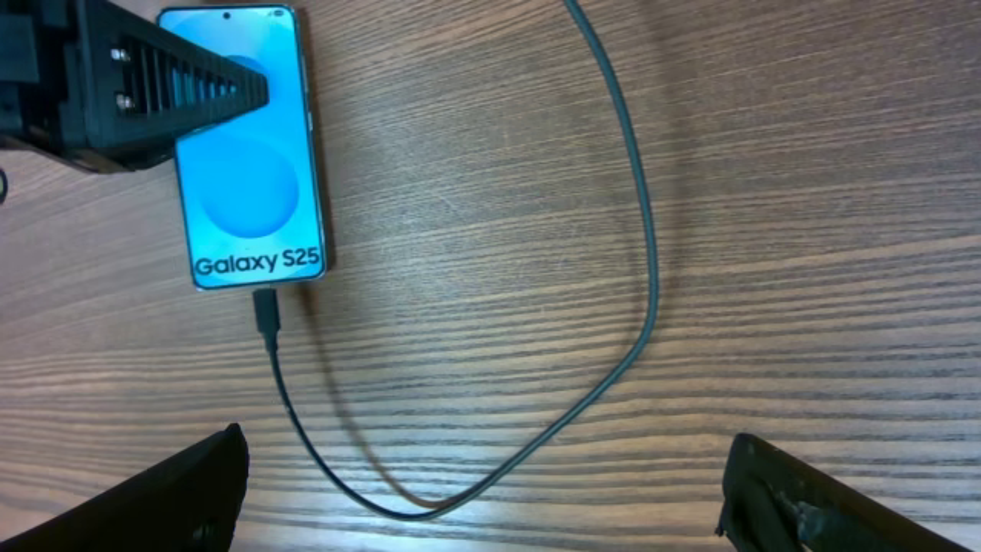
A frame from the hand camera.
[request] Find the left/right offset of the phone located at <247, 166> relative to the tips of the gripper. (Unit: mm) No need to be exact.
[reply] 126 millimeters to the left
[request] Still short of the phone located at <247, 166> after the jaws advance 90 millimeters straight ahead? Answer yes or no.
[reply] Yes
